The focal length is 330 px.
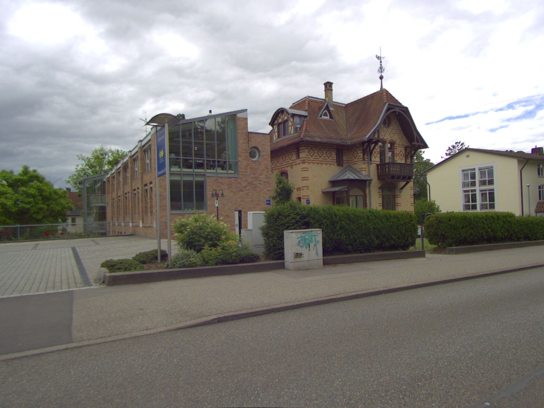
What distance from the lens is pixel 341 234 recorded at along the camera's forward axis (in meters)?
11.0

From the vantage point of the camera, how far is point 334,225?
10912 millimetres

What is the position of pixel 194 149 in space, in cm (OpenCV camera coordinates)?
(-545, -365, 2324)

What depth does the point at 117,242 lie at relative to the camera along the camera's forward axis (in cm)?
1546

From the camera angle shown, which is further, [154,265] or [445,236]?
[445,236]

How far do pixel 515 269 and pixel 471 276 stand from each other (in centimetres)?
251

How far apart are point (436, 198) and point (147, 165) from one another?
146 ft

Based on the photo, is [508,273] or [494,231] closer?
[508,273]

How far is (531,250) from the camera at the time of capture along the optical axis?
1514 cm

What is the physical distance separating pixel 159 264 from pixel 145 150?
1448 cm

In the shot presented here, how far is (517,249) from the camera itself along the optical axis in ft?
50.6

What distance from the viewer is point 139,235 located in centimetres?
1954

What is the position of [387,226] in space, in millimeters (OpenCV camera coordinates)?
(4148, 777, 12330)

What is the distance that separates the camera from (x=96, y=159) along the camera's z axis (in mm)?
60713

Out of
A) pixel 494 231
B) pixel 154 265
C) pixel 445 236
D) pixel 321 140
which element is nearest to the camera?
pixel 154 265

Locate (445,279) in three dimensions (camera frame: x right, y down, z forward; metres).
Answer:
(4.25, 1.79, 8.42)

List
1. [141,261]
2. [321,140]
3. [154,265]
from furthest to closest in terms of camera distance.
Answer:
[321,140] > [141,261] > [154,265]

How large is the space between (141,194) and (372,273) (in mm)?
16449

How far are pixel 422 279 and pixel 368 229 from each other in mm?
3578

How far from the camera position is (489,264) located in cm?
1079

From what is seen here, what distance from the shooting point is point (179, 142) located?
18.7 meters

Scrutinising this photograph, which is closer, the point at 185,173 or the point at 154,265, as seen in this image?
the point at 154,265

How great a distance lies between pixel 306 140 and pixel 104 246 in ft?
48.9
